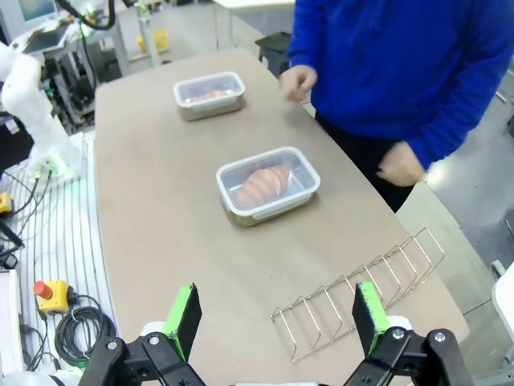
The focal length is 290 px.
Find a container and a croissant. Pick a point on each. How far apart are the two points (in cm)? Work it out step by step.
Container: pixel (303, 180), depth ≈ 61.6 cm
Croissant: pixel (265, 185), depth ≈ 60.7 cm
Gap across the image ≈ 8.3 cm
Depth gap = 61.6 - 60.7 = 0.9 cm
Distance = √(gap across the image² + depth gap²) = √(8.3² + 0.9²) = 8.3 cm
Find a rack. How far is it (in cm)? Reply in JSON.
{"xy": [409, 263], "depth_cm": 51.6}
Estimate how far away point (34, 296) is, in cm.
59.3
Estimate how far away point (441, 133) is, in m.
0.499
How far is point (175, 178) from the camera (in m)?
0.652
